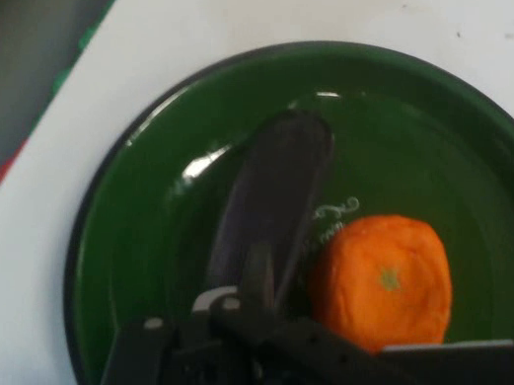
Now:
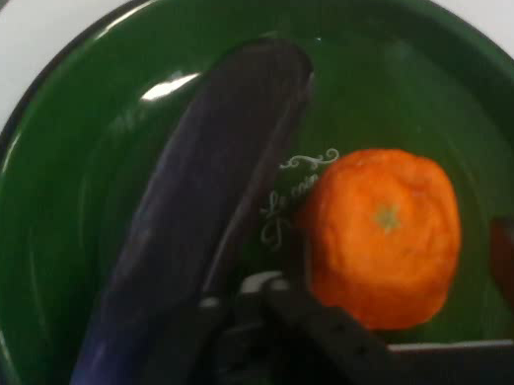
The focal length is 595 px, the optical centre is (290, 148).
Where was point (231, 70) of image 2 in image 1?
[266, 147]
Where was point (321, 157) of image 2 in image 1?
[343, 206]
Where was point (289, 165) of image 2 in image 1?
[317, 215]
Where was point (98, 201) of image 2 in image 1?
[159, 263]
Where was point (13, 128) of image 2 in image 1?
[87, 210]
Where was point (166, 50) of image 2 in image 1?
[204, 124]
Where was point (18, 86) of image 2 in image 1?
[79, 164]
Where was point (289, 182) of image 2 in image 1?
[318, 230]
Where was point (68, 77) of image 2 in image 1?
[127, 159]
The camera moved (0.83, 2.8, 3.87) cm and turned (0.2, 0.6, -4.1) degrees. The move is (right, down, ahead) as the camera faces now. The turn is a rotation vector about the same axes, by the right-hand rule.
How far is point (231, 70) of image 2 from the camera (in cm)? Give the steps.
Same point in image 1: (266, 147)
Lens distortion: small
With the camera's turn undone = (266, 147) rotated by (-0.2, -0.6, 4.1) degrees = (260, 147)
Parallax in y = 147 - 70 = 77 px
Pixels from centre = 147 - 148 = -1 px
Depth = (focal length * move down - pixels from centre * move ahead) / parallax = (595 * 2.8 - (-1) * 3.87) / 77 = (1666 - (-3.87)) / 77 = 1669.87 / 77 = 21.7 cm
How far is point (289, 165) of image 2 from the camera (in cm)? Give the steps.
Same point in image 1: (317, 215)
Lens distortion: small
With the camera's turn undone = (317, 215) rotated by (-0.2, -0.6, 4.1) degrees = (306, 219)
Parallax in y = 219 - 165 = 54 px
Pixels from centre = 219 - 148 = 71 px
Depth = (focal length * move down - pixels from centre * move ahead) / parallax = (595 * 2.8 - 71 * 3.87) / 54 = (1666 - 274.77) / 54 = 1391.23 / 54 = 25.8 cm
